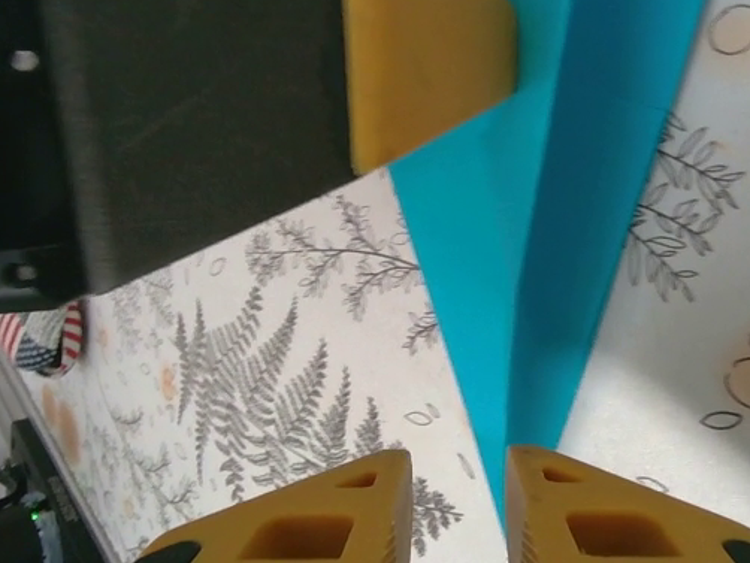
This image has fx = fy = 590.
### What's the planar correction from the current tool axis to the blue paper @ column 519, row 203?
Approximately 1.3 centimeters to the right and 2.9 centimeters up.

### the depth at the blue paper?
That's 12.2 centimeters.

